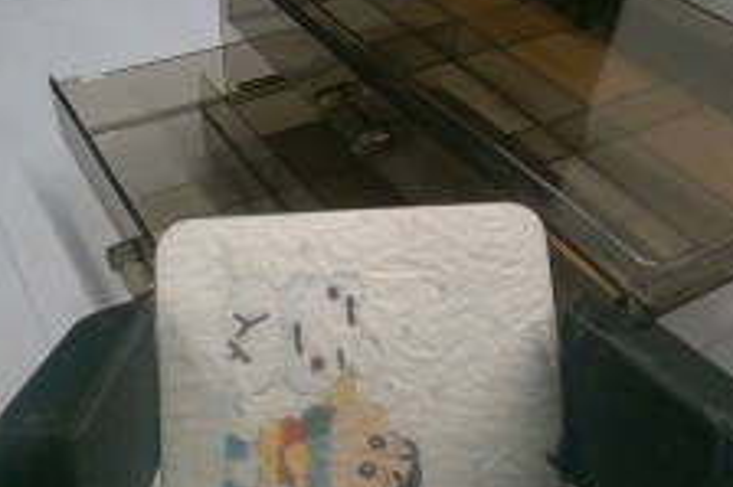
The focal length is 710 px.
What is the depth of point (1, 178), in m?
0.35
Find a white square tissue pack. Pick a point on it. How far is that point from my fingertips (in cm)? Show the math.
Where the fingertips would meet: at (352, 354), depth ~ 11.2 cm
White square tissue pack: at (358, 321), depth ~ 9.0 cm
Ahead = object depth - fingertip depth = 9.0 - 11.2 = -2.2 cm
Right of the fingertips ~ -0.1 cm
Down from the fingertips ~ -0.5 cm
Total distance = sqrt(ahead**2 + right**2 + down**2) = sqrt((-2.2)**2 + (-0.1)**2 + (-0.5)**2) = 2.3 cm
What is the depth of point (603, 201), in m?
0.18
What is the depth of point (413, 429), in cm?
8.7
